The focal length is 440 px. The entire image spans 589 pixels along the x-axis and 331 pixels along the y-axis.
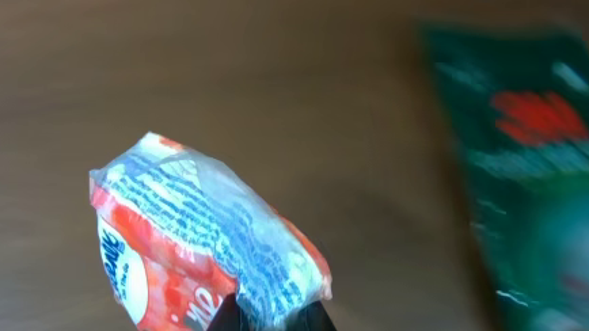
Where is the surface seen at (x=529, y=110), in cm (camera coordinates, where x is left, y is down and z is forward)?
(-16.1, -3.8, 30.7)

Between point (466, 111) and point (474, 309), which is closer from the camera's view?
point (474, 309)

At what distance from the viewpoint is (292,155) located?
0.887ft

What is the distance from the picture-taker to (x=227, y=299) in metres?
0.088

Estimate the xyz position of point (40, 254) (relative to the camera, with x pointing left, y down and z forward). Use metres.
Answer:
(0.132, 0.046, 0.223)

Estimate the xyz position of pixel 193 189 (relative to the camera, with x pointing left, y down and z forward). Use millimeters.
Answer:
(25, 6, 107)

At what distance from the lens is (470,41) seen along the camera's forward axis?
12.88 inches

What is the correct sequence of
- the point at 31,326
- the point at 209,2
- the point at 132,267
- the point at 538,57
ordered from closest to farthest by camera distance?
the point at 132,267 → the point at 31,326 → the point at 209,2 → the point at 538,57

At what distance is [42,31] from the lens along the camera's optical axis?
27.1 centimetres

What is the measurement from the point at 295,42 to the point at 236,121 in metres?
0.075

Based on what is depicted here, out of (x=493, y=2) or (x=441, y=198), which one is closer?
(x=441, y=198)

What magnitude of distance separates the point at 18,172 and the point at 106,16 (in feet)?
0.383

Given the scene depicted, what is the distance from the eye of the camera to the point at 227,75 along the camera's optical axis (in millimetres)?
284

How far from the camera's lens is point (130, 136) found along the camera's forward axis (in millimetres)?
256

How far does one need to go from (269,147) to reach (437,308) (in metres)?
0.133

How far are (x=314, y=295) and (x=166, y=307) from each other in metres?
0.042

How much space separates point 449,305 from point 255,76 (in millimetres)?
181

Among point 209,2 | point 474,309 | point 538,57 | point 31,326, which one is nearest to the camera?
point 31,326

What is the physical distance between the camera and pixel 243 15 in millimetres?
304

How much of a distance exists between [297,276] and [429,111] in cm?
23.8

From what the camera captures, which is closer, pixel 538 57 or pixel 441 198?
pixel 441 198

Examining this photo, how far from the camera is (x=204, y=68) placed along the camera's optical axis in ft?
0.926

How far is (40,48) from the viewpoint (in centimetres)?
26.7
